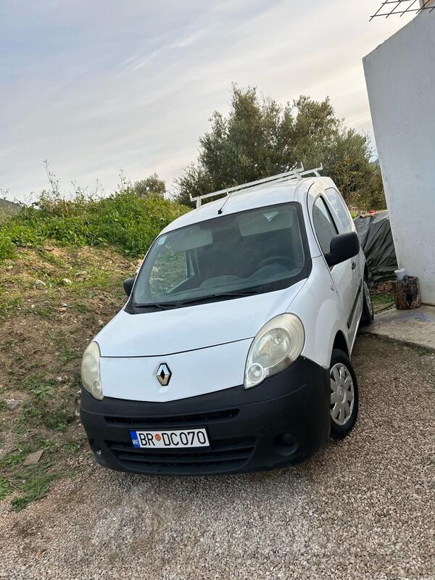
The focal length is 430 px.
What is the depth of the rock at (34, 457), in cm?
345.7
